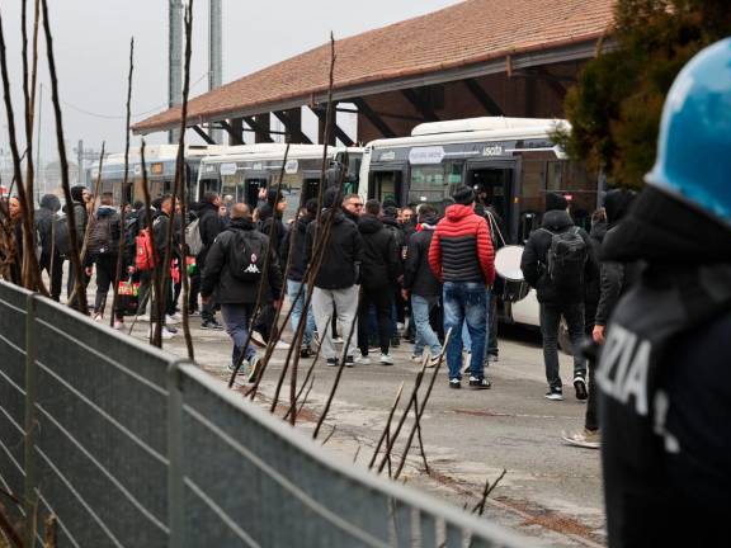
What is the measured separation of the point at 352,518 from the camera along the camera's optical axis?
1.77 m

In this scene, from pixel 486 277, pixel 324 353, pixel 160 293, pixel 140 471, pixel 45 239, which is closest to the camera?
pixel 140 471

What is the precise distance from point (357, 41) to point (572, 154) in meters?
34.4

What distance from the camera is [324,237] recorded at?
13.0ft

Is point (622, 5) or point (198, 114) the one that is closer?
point (622, 5)

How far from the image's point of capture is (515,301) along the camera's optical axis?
1726 centimetres

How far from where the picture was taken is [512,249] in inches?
578

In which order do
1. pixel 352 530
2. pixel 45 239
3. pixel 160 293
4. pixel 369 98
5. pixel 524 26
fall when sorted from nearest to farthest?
pixel 352 530 < pixel 160 293 < pixel 45 239 < pixel 524 26 < pixel 369 98

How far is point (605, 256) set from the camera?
208 centimetres

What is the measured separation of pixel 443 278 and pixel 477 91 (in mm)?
14777

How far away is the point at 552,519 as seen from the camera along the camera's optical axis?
7107 mm

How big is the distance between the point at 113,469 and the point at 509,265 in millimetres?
11367

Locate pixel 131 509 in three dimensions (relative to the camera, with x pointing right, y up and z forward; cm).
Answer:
(-51, -51, 318)

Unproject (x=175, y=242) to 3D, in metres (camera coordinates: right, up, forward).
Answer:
(-2.11, 0.35, 16.28)

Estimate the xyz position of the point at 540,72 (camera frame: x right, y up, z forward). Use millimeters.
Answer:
(2768, 3191, 23187)

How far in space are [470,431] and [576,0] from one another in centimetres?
1592

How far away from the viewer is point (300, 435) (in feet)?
6.65

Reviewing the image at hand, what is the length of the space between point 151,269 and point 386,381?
9383 millimetres

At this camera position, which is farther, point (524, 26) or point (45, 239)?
point (524, 26)

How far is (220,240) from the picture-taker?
41.8 feet

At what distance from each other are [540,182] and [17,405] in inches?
504

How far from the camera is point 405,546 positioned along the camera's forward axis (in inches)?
67.8
